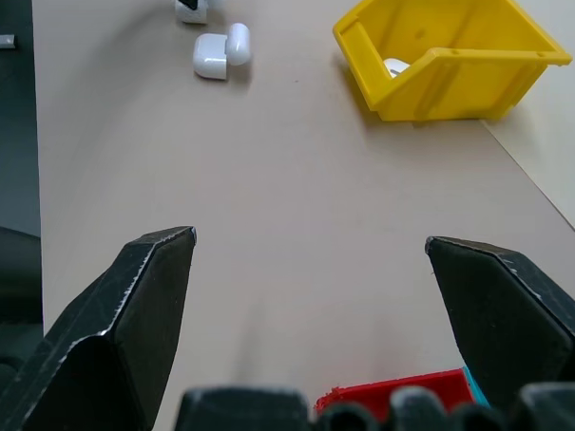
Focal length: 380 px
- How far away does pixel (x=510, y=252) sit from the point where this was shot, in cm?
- 7.4cm
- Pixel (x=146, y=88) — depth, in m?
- 0.296m
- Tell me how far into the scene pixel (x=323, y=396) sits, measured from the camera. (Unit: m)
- 0.186m
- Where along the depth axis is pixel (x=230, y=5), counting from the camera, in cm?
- 38.1cm
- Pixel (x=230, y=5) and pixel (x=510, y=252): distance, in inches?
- 15.5in
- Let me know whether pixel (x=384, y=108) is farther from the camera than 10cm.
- yes
